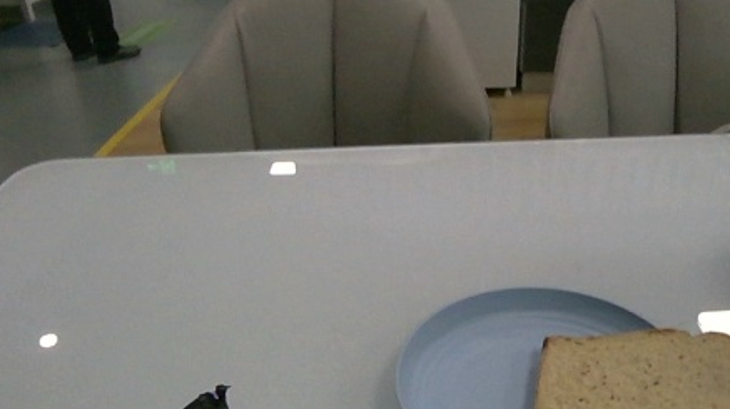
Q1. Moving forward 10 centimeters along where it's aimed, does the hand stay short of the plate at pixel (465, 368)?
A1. yes

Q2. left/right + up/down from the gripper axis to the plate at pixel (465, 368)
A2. 2.2 centimeters right, 24.9 centimeters down

